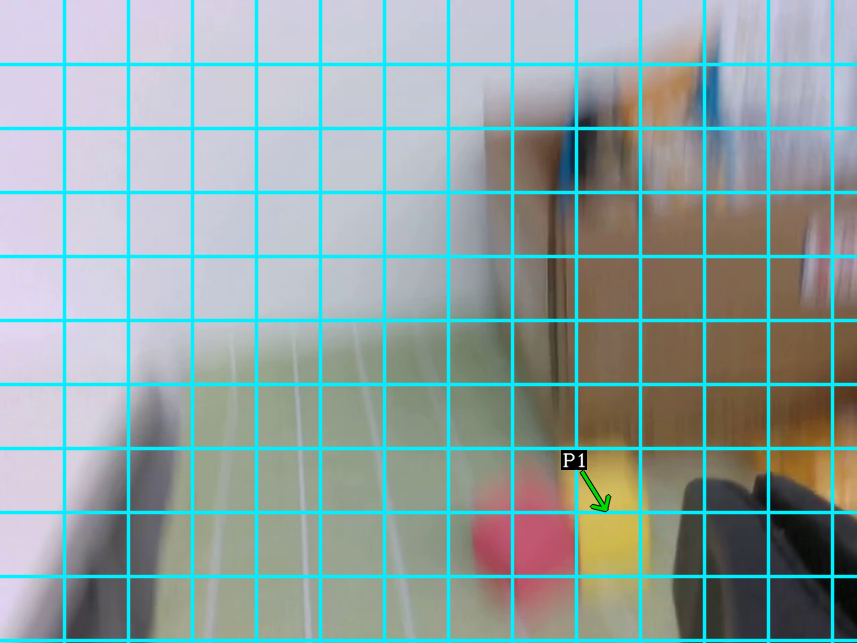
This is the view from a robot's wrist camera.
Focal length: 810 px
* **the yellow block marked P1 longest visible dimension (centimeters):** 8.6
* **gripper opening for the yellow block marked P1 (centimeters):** 3.8
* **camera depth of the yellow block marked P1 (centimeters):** 40.5
